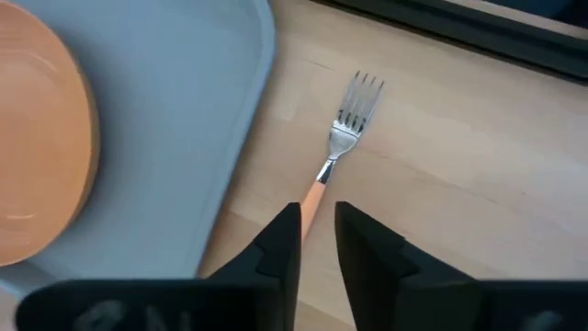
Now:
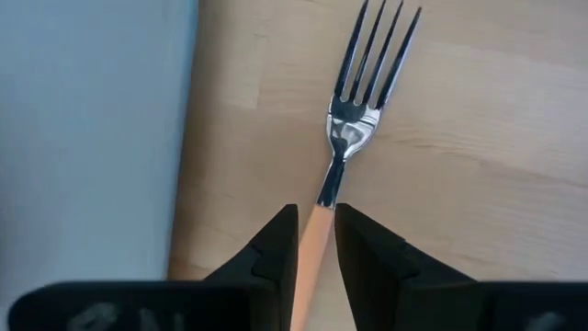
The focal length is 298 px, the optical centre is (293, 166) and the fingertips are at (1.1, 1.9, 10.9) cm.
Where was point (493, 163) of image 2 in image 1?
[425, 172]
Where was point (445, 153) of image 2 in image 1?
[397, 162]
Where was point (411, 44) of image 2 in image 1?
[378, 99]
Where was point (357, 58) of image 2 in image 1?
[350, 101]
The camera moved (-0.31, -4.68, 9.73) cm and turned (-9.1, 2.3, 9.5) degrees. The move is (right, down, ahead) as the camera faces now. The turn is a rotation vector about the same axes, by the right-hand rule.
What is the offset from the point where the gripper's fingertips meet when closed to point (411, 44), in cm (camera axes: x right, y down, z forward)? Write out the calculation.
Match in image 1: (378, 99)
Lens distortion: small
Corrected for the turn = (378, 99) rotated by (9.1, -2.3, -9.5) degrees = (353, 35)
Shift in x = 353 - 411 = -58 px
Pixels from centre = 353 - 293 = 60 px
Depth = (focal length × move right - pixels from centre × move ahead) / shift = (298 × (-0.31) - 60 × 9.73) / (-58) = (-92.38 - 583.8) / (-58) = -676.18 / (-58) = 11.7 cm
Right of the camera = (x - centre x) × depth / focal length = (411 - 293) × 11.7 / 298 = 4.6 cm
Down from the camera = (y - centre y) × depth / focal length = (44 - 166) × 11.7 / 298 = -4.8 cm
Offset = (right, down, depth) - fingertips = (4.6, -4.8, 11.7) - (1.1, 1.9, 10.9) = (3.5, -6.7, 0.8) cm
If I closed now, would that point be between the fingertips? no
